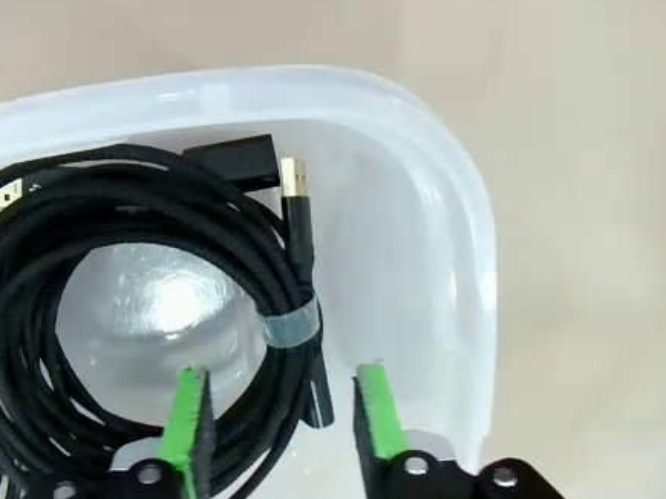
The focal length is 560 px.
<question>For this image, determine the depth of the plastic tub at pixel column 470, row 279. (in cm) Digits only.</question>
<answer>11.3</answer>
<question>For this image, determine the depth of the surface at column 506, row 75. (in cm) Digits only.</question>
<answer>22.6</answer>
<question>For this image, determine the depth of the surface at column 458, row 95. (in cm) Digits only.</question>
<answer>22.4</answer>
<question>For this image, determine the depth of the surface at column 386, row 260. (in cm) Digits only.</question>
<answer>23.7</answer>
